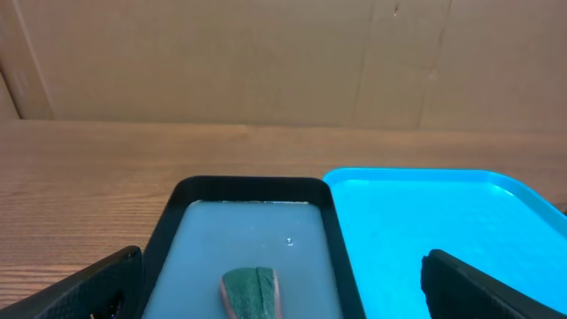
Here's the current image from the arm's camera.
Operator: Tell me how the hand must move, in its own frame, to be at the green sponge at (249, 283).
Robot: 30 millimeters left; 131 millimeters down; 103 millimeters forward
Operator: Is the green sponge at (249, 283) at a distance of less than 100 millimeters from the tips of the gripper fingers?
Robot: nope
